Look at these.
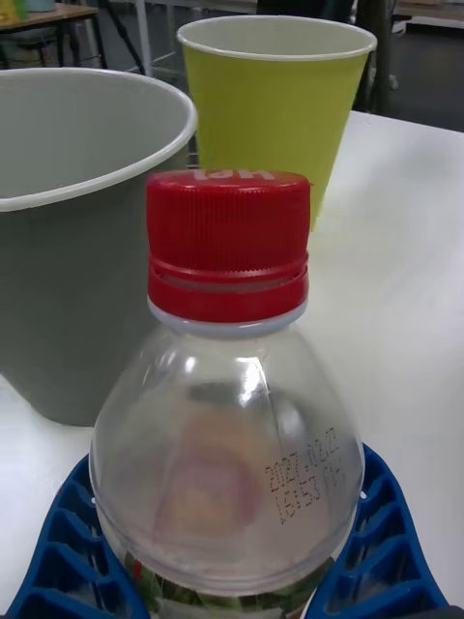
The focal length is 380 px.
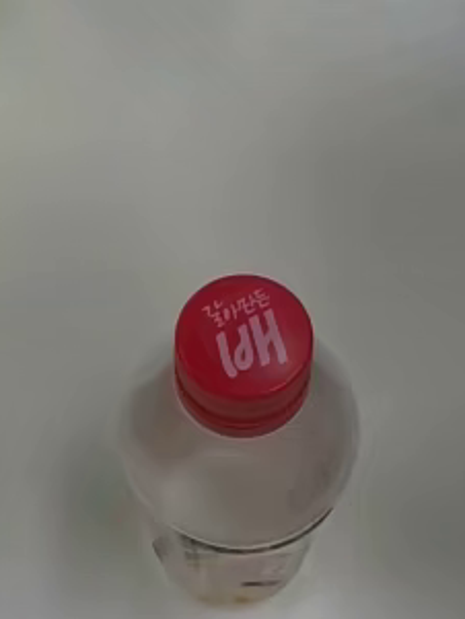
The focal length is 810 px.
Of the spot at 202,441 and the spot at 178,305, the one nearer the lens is the spot at 202,441.
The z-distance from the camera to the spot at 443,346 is 0.403 m.
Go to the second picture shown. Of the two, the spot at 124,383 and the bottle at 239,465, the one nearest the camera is the bottle at 239,465.
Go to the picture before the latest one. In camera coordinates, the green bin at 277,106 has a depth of 0.364 m.
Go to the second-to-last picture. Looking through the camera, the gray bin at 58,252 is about 0.188 m away.
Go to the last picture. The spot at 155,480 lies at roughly 0.209 m from the camera.
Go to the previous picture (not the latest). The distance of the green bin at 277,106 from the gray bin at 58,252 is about 0.276 m.
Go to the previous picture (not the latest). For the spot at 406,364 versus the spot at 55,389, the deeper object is the spot at 406,364.
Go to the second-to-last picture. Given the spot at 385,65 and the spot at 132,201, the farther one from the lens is the spot at 385,65.
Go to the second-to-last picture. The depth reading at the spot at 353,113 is 0.892 m.
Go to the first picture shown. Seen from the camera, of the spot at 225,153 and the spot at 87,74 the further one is the spot at 225,153.
